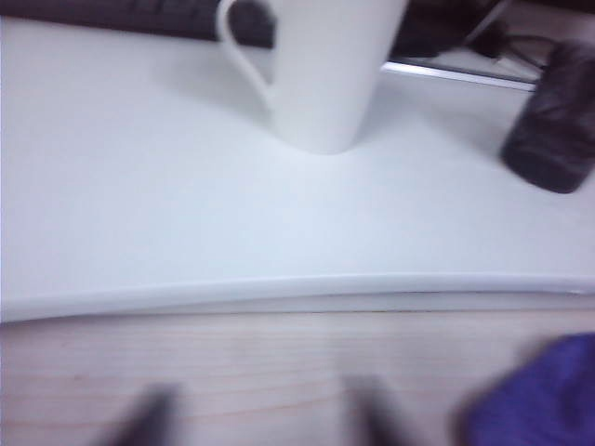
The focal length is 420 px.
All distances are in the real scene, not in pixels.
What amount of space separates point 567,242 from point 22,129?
378 mm

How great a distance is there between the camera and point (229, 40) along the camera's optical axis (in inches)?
11.25

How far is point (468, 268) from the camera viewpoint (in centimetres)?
26.1

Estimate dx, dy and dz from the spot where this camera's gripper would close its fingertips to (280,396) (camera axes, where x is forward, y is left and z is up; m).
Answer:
(0.113, 0.003, -0.047)

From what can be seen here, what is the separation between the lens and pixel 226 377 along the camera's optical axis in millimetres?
209

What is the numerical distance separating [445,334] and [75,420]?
0.199 metres

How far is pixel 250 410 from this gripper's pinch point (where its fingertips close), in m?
0.118

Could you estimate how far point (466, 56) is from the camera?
1.892ft

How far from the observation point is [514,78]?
0.525 meters

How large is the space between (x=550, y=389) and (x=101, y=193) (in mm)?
276

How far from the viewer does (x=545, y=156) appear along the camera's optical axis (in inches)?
13.35

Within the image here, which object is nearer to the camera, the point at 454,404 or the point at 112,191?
the point at 454,404

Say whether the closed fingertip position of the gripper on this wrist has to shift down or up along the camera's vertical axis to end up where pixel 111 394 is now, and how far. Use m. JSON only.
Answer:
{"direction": "down", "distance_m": 0.040}

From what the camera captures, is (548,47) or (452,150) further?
(548,47)

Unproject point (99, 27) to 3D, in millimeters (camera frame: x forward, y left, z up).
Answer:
(407, 198, 189)

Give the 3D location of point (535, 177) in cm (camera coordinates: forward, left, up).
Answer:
(35.1, -19.0, 3.8)

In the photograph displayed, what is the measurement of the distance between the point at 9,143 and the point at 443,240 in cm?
28.2

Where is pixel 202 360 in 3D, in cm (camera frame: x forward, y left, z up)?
(21.4, 5.2, -6.9)

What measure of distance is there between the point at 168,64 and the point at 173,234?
219 mm

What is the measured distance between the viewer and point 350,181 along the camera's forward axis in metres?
0.306

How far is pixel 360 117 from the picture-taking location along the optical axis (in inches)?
12.31

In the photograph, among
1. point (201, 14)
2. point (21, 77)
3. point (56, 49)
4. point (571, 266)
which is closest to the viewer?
point (571, 266)

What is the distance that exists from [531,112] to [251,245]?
247 mm

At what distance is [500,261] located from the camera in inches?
10.69

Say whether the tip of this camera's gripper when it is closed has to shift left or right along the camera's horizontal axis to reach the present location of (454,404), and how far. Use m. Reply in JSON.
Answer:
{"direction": "right", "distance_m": 0.088}

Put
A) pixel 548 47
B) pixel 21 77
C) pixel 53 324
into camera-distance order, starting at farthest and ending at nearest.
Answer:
pixel 548 47 > pixel 21 77 > pixel 53 324

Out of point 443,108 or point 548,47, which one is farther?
point 548,47
